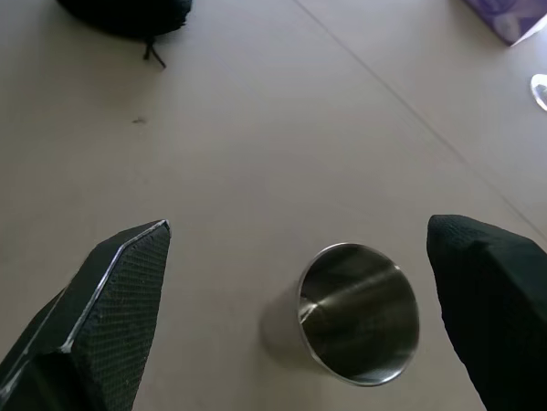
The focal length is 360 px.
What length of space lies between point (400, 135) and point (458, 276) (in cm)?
27.2

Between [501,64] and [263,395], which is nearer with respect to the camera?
[263,395]

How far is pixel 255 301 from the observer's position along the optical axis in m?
0.217

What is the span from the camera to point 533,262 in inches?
2.60

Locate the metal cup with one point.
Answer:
[357,312]

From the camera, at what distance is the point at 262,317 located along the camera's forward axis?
215 millimetres

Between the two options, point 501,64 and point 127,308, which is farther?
point 501,64

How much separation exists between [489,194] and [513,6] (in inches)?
9.95

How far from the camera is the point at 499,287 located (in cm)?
6.6

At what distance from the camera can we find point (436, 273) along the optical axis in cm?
9.4

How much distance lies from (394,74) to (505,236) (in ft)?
1.076

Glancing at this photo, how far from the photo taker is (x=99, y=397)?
60 mm

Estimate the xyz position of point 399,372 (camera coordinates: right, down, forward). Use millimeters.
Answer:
(55, 73, 158)

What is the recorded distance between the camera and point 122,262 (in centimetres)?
7.1

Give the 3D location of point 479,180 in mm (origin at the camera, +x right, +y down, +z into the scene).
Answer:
(193, -23, 340)

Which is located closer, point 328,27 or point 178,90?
point 178,90

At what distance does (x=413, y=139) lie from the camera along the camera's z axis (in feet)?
1.094
